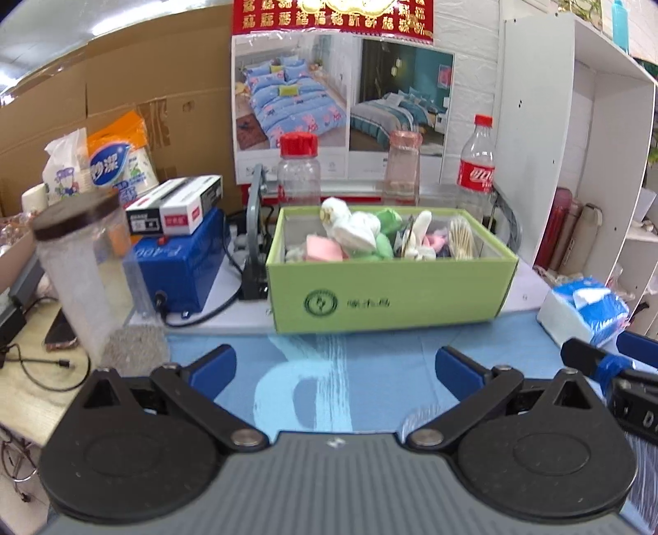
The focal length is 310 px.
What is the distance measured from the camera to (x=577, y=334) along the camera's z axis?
11.62 inches

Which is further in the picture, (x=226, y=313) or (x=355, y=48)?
(x=355, y=48)

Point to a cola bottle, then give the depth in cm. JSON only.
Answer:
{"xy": [477, 165], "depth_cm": 42.7}

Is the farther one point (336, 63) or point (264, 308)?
point (336, 63)

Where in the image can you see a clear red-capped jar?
[299,169]

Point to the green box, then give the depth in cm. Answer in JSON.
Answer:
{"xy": [387, 296], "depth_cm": 31.6}

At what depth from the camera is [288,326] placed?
32.8cm

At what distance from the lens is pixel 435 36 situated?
1.395 ft

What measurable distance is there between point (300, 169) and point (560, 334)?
42.7 cm

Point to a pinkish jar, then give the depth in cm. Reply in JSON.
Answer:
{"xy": [404, 165], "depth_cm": 44.1}

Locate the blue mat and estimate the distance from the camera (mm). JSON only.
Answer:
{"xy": [370, 371], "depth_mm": 308}

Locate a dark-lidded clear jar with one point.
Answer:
[82,268]

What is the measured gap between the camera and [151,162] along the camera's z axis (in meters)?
0.46

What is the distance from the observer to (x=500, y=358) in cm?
31.9

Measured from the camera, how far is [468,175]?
1.461 feet

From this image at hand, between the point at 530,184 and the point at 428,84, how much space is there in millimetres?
261

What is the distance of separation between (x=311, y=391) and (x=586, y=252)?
0.75 metres

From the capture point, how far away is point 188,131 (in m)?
0.47

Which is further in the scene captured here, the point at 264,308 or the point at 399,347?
the point at 264,308

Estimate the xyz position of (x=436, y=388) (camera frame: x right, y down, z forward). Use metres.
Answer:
(0.099, 0.117, 0.288)

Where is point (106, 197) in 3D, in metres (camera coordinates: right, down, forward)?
(-0.188, -0.061, 0.189)

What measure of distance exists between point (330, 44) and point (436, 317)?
18.21 inches

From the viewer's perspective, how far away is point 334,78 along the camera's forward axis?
0.45m
